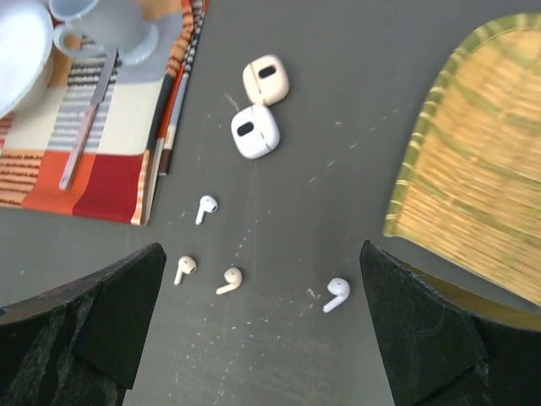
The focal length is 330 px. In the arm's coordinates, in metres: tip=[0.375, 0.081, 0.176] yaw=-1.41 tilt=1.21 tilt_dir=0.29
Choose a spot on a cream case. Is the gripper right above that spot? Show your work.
Cream case: at (265, 79)
Where the gripper would land: (322, 281)
Offset right in the image ≈ -0.042 m
Offset up in the image ≈ 0.197 m
Image right, in the arm's axes = (cos(yaw), sin(yaw)) = (cos(-1.41), sin(-1.41)) = (0.160, -0.987)
Image up, in the arm's axes = (-sin(yaw), cos(yaw)) = (0.987, 0.160)
Move = offset right · image right + offset up · image up = -0.042 · (0.160, -0.987) + 0.197 · (0.987, 0.160) = (0.188, 0.073) m
Target = tip + move = (0.375, 0.081) + (0.188, 0.073) = (0.563, 0.154) m
Length of the move = √(0.188² + 0.073²) = 0.202 m
Lined up (within 0.02 m)? 0.202 ≥ 0.02, so no
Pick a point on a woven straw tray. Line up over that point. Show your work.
Woven straw tray: at (478, 161)
Where the gripper would land: (322, 281)
Offset right in the image ≈ 0.134 m
Offset up in the image ≈ 0.089 m
Image right, in the arm's axes = (cos(yaw), sin(yaw)) = (cos(-1.41), sin(-1.41)) = (0.160, -0.987)
Image up, in the arm's axes = (-sin(yaw), cos(yaw)) = (0.987, 0.160)
Move = offset right · image right + offset up · image up = 0.134 · (0.160, -0.987) + 0.089 · (0.987, 0.160) = (0.109, -0.118) m
Target = tip + move = (0.375, 0.081) + (0.109, -0.118) = (0.484, -0.037) m
Length of the move = √(0.109² + (-0.118)²) = 0.161 m
Lined up already (within 0.02 m)? 0.161 ≥ 0.02, so no
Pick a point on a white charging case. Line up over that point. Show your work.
White charging case: at (254, 131)
Where the gripper would land: (322, 281)
Offset right in the image ≈ -0.054 m
Offset up in the image ≈ 0.142 m
Image right, in the arm's axes = (cos(yaw), sin(yaw)) = (cos(-1.41), sin(-1.41)) = (0.160, -0.987)
Image up, in the arm's axes = (-sin(yaw), cos(yaw)) = (0.987, 0.160)
Move = offset right · image right + offset up · image up = -0.054 · (0.160, -0.987) + 0.142 · (0.987, 0.160) = (0.132, 0.076) m
Target = tip + move = (0.375, 0.081) + (0.132, 0.076) = (0.507, 0.157) m
Length of the move = √(0.132² + 0.076²) = 0.152 m
Lined up already (within 0.02 m)? 0.152 ≥ 0.02, so no
